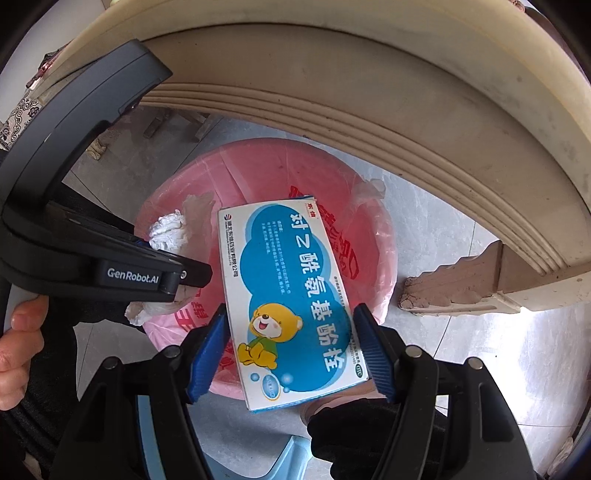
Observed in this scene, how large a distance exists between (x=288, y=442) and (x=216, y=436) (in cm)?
17.6

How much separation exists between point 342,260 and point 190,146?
559 mm

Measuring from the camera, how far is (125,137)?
625mm

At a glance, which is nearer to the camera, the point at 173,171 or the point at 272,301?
the point at 272,301

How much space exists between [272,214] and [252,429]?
19.32 inches

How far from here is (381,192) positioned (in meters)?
0.19

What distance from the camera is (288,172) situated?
0.851ft

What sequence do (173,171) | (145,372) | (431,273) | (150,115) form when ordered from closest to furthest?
(145,372)
(431,273)
(173,171)
(150,115)

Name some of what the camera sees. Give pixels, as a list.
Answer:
- dark knit sleeve [44, 387]

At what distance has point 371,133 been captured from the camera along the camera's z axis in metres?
0.10

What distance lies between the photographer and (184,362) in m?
0.07

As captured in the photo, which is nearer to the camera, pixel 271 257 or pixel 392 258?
pixel 271 257

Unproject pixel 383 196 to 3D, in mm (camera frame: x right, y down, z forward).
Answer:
(81, -47, 189)

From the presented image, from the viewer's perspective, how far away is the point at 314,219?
0.13 m

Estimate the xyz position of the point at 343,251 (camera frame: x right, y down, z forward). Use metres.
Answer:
(0.068, 0.002, 0.297)

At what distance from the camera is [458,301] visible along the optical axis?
0.24 meters

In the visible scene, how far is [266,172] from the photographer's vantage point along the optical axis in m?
0.27

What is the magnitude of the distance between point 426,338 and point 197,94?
0.55 m
